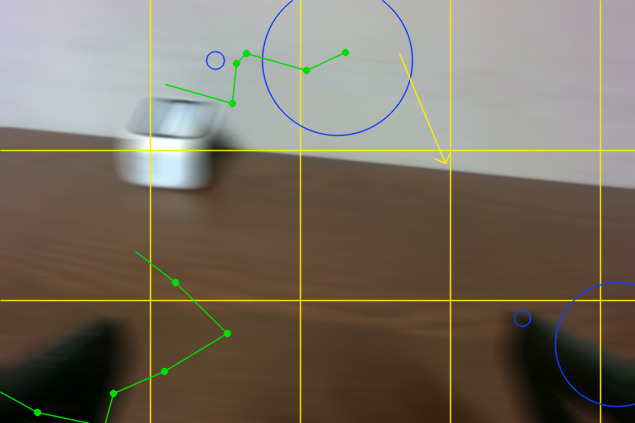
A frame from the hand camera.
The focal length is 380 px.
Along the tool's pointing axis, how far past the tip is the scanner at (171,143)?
0.380 meters
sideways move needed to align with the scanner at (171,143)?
0.175 meters to the left
